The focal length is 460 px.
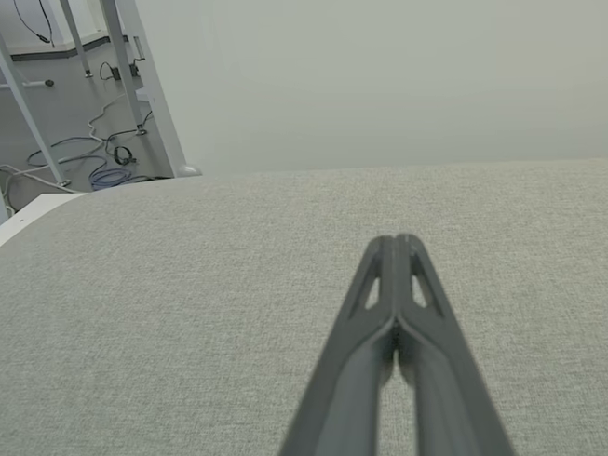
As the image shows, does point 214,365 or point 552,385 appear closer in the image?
point 552,385

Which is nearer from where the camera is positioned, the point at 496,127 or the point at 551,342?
the point at 551,342

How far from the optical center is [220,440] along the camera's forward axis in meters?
0.240

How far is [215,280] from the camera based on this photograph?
0.344m

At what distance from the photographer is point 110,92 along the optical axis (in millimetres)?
2206

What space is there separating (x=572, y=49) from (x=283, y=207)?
46.3 centimetres

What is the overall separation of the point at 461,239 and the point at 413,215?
5.1 cm

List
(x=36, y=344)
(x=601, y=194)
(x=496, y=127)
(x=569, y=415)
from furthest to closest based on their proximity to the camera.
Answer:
1. (x=496, y=127)
2. (x=601, y=194)
3. (x=36, y=344)
4. (x=569, y=415)

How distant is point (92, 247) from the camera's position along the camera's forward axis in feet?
1.376

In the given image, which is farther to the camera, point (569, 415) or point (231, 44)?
point (231, 44)

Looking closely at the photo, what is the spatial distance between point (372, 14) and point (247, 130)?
0.902 feet

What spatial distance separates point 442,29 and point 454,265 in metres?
0.418

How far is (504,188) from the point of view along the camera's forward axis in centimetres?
39.3

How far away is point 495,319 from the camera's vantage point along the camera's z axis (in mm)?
264

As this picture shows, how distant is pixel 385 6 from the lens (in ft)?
1.943

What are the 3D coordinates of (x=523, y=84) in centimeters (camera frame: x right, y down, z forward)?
(31.3, -20.8, 60.3)

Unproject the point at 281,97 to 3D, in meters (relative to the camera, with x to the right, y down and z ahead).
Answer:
(-0.032, -0.203, 0.707)

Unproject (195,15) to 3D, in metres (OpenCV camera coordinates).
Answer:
(-0.153, -0.304, 0.667)

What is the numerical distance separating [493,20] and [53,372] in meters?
0.607

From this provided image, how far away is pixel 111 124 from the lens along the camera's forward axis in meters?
1.860

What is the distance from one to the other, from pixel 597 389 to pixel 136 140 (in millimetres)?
1671

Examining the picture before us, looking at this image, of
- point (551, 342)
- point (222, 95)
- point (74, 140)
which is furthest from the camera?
point (74, 140)

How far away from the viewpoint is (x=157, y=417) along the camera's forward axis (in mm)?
259
